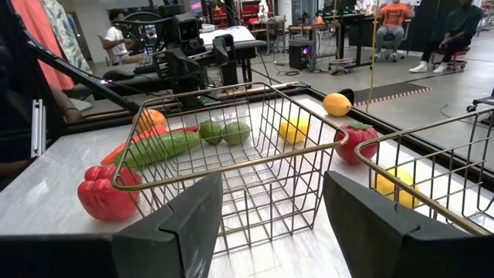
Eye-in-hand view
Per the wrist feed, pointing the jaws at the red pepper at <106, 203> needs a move down.
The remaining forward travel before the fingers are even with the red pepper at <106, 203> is 17 centimetres.
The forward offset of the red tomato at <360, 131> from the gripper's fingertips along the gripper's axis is 27 centimetres.
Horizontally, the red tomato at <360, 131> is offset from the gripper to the right.
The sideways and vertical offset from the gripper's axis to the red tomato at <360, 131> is 16 centimetres to the right and 7 centimetres down.
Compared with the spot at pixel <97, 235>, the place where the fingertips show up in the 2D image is higher.
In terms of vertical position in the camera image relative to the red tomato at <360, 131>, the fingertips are further down.
